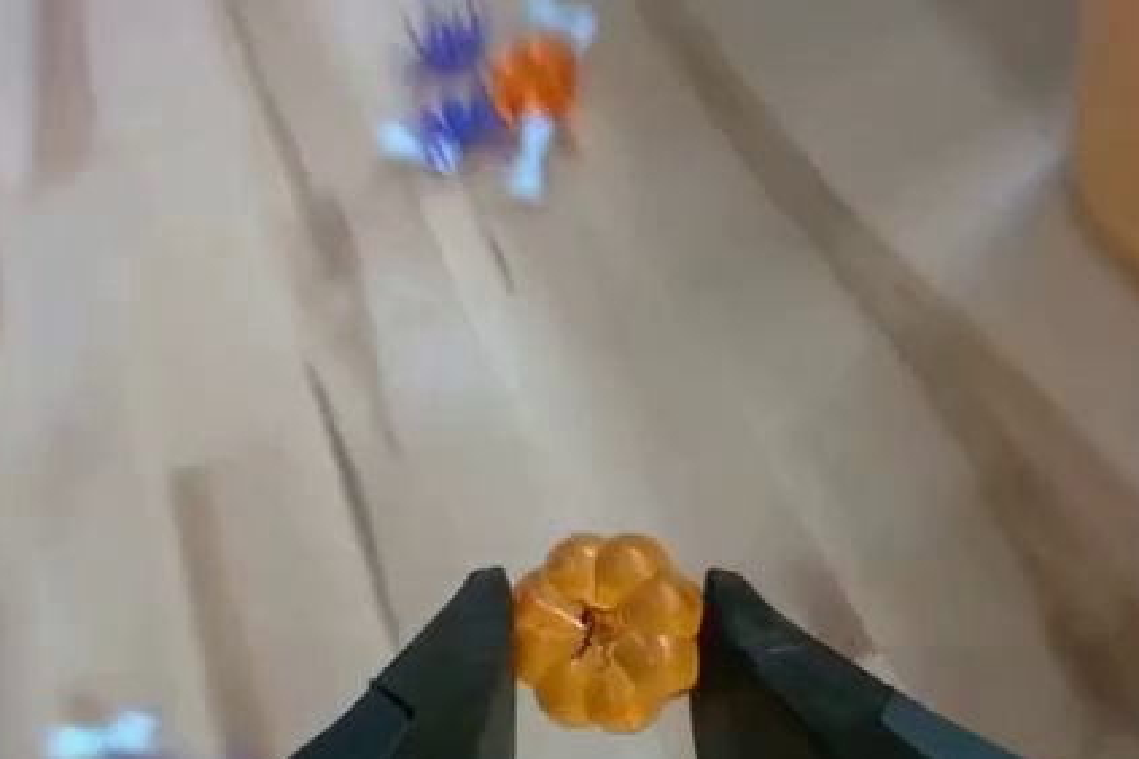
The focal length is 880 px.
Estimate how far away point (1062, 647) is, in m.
0.15
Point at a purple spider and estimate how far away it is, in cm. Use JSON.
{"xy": [451, 41], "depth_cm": 25.6}
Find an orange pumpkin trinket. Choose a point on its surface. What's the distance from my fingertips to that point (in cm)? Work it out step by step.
Where the fingertips would meet: at (626, 627), depth ≈ 10.9 cm
Orange pumpkin trinket: at (607, 604), depth ≈ 9.5 cm
Ahead = object depth - fingertip depth = 9.5 - 10.9 = -1.4 cm
Right of the fingertips ≈ -0.3 cm
Down from the fingertips ≈ -0.5 cm
Total distance = √(ahead² + right² + down²) = √((-1.4)² + (-0.3)² + (-0.5)²) = 1.5 cm
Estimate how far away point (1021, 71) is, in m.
0.20
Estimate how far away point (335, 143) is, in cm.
25.2
